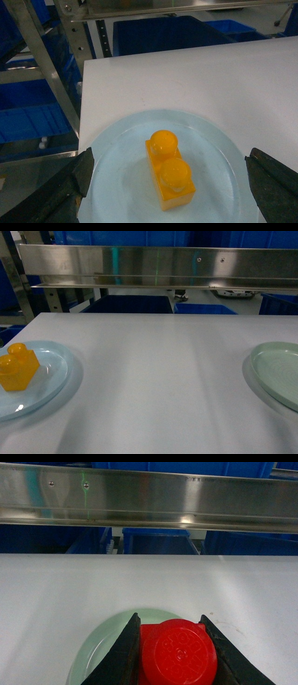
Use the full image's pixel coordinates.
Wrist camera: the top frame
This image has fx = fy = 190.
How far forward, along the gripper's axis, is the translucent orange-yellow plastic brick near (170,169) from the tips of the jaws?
3.4 cm
